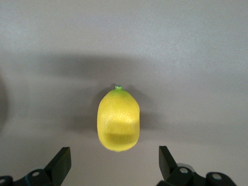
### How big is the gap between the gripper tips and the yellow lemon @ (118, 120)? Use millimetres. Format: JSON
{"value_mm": 32}

